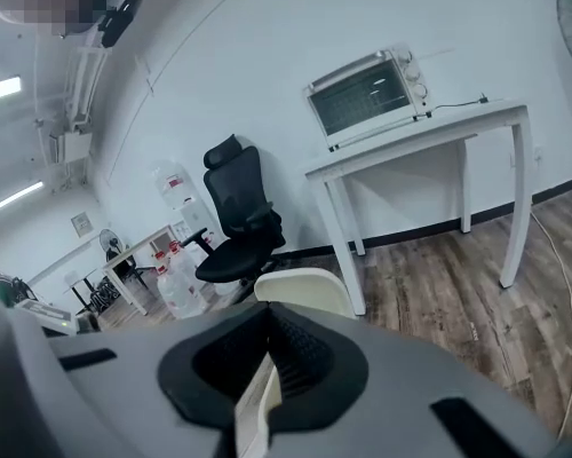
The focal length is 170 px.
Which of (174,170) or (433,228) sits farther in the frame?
(174,170)

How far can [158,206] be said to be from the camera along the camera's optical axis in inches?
75.63

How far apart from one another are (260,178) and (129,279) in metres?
4.205

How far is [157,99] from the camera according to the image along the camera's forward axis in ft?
3.737

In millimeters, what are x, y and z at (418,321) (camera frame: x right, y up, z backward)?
(583, -409, -619)

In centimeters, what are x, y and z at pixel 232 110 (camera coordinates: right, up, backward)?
(-37.0, 84.3, -102.9)

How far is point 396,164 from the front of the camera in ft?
2.898

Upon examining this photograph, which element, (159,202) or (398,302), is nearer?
(398,302)

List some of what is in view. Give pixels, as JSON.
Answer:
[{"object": "lid", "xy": [304, 290]}]

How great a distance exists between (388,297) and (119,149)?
3435 millimetres

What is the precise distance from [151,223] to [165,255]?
0.973 m

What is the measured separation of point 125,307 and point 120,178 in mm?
2079

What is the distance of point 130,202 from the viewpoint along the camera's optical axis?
2207mm

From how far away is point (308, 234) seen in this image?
1337 millimetres

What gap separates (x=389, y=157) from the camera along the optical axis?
17.37 inches

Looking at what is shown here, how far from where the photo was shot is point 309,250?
1.407 metres

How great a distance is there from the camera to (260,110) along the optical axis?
98.0 cm
